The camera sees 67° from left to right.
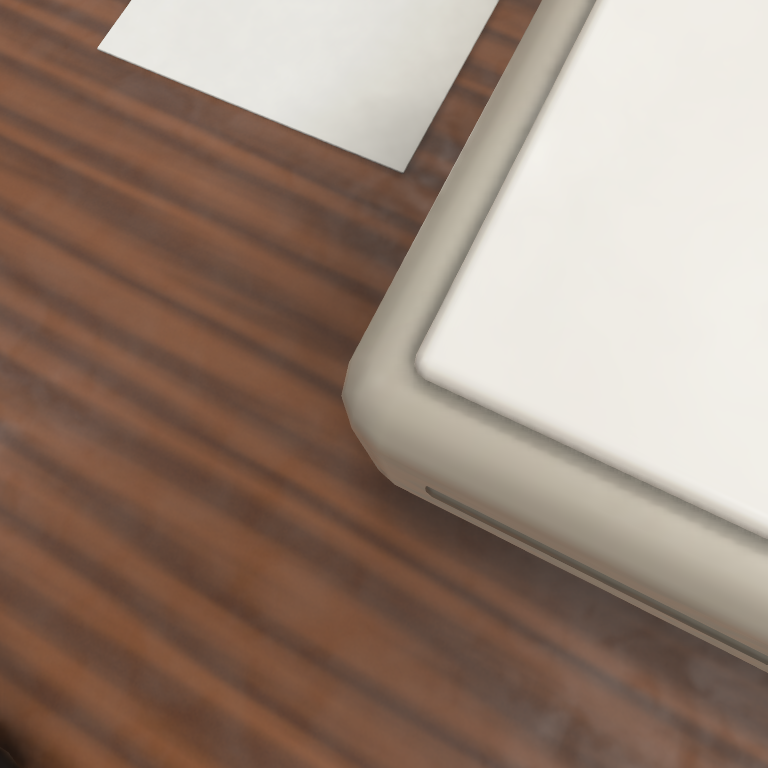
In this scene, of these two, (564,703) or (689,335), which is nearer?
(689,335)

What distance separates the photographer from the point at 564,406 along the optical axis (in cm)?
21.0

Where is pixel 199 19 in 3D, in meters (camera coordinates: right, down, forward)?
(-0.178, -0.352, 0.564)

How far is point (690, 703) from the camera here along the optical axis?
398mm

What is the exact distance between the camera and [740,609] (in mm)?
211

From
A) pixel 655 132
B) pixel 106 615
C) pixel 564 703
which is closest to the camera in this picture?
pixel 655 132

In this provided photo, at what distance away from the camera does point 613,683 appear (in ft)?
1.32

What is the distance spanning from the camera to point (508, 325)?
219 mm

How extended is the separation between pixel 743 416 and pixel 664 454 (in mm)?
32

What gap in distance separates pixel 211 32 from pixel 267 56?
64 millimetres

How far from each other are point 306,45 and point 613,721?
61.3 cm

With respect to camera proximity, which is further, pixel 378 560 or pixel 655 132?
pixel 378 560

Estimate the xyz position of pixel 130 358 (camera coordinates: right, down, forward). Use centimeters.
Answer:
(-21.0, -2.1, 48.4)

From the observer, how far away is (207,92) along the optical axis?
54.2 cm

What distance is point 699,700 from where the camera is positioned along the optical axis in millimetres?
398

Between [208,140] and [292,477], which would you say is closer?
[292,477]

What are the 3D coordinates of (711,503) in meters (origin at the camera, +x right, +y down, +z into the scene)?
(0.113, 0.041, 0.202)

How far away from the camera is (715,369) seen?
21.0 cm

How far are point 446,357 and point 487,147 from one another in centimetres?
10.2

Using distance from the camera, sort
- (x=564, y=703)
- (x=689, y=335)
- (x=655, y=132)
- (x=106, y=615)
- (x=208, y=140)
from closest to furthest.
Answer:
1. (x=689, y=335)
2. (x=655, y=132)
3. (x=564, y=703)
4. (x=106, y=615)
5. (x=208, y=140)

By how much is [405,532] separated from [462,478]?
0.22 metres

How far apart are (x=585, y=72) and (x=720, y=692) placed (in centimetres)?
40.2

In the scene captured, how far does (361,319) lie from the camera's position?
1.578 feet
